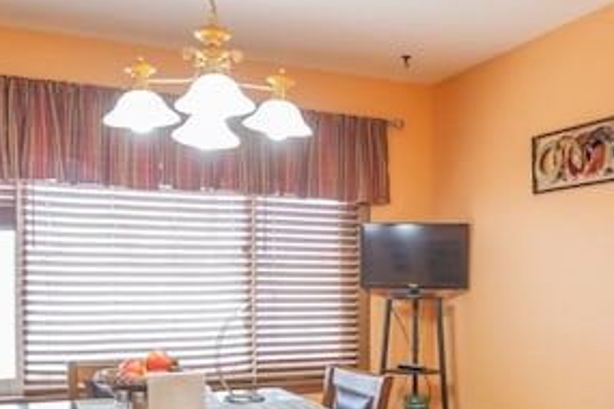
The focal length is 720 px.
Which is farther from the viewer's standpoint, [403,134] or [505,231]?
[403,134]

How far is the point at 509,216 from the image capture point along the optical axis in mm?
3562

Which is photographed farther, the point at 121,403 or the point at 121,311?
the point at 121,311

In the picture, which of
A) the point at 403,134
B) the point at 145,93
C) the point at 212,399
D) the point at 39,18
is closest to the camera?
the point at 145,93

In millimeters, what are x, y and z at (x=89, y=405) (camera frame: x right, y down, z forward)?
(-773, 733, 2656)

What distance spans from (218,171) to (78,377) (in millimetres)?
1284

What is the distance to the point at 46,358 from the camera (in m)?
3.53

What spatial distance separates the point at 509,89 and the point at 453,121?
1.77 feet

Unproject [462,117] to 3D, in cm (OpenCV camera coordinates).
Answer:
(88, -48, 404)

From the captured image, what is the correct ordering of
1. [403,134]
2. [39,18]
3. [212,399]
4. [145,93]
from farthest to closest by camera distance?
[403,134], [39,18], [212,399], [145,93]

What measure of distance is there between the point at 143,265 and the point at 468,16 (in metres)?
1.97

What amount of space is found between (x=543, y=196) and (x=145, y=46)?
2.08 metres

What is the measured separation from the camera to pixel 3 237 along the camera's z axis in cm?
355

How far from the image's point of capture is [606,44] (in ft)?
9.80

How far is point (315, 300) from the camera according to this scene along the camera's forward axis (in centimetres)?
400

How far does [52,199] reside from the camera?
11.9ft

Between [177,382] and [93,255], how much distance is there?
1.61 meters

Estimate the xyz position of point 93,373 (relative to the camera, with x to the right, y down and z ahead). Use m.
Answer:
(-0.86, 0.70, 3.03)

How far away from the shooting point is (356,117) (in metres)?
4.12

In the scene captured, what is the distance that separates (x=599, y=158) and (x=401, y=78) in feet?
5.10

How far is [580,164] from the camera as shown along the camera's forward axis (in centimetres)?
305

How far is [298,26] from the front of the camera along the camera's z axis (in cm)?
345

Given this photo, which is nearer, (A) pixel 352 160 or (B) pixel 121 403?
(B) pixel 121 403
